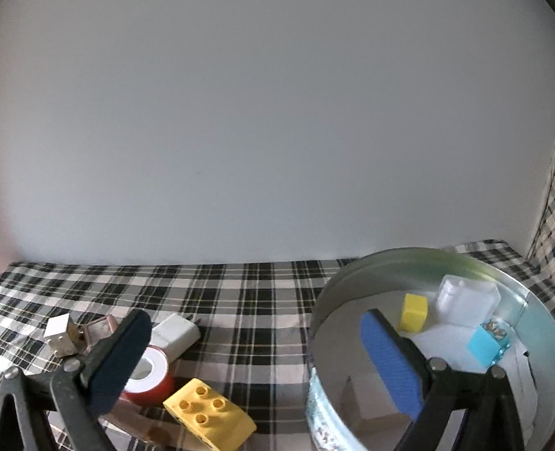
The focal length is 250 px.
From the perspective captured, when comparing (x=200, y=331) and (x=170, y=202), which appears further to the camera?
(x=170, y=202)

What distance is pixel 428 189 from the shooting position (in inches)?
13.71

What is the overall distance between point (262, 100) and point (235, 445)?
34.3 cm

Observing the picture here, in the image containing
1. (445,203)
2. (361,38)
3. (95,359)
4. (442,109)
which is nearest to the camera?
(95,359)

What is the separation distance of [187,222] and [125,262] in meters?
0.14

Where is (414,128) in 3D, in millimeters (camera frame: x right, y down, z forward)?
(202, -143, 311)

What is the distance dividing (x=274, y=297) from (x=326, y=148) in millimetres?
200

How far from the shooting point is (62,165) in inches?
11.31

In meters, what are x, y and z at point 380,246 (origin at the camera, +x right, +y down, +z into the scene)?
(0.165, 0.032, 0.379)

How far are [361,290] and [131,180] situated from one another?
0.33m

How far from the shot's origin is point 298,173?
0.33m

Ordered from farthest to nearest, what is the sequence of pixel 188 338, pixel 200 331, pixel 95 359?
1. pixel 200 331
2. pixel 188 338
3. pixel 95 359

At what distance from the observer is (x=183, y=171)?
315 millimetres

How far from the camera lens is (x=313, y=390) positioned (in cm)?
12.4

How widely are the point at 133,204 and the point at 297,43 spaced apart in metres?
0.32

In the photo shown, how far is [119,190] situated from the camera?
315 mm

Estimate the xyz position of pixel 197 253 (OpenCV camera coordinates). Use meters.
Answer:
(-0.118, 0.041, 0.360)

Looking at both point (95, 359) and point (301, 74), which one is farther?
point (301, 74)

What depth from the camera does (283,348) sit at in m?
0.22

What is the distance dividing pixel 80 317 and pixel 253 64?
0.39m

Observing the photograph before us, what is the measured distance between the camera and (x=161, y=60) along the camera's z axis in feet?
0.83

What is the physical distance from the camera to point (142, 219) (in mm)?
334

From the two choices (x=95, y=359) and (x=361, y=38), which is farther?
(x=361, y=38)
